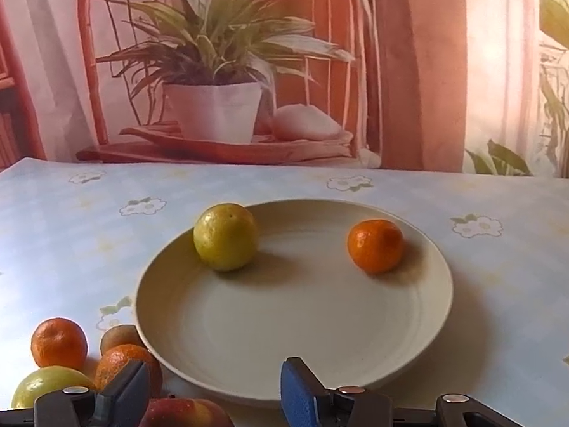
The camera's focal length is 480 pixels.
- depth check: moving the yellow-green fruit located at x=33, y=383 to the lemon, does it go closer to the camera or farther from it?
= farther
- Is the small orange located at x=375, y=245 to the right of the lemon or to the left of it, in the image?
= right
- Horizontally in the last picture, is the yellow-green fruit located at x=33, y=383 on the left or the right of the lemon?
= left
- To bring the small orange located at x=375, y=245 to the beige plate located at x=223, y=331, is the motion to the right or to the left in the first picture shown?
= left
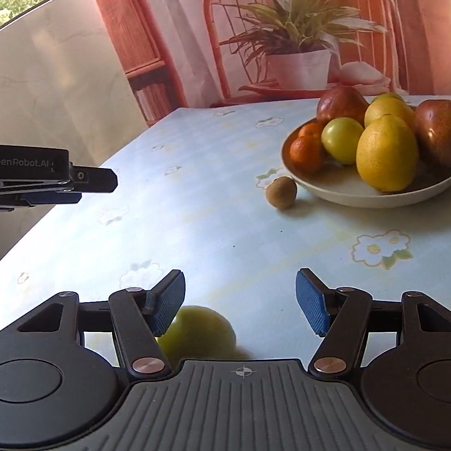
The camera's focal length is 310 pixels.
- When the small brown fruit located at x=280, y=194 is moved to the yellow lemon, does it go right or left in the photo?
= right
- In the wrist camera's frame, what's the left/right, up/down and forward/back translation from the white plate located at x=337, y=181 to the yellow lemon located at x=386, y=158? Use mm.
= right 21, up 14 and back 61
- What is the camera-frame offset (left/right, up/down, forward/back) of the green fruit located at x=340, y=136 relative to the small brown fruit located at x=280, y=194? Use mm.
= right 58, up 54 and forward 6
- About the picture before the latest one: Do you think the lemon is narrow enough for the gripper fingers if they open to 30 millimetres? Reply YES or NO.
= NO.
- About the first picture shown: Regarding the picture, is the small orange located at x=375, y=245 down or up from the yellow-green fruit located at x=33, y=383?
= up
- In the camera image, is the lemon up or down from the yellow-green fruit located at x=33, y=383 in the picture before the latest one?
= up
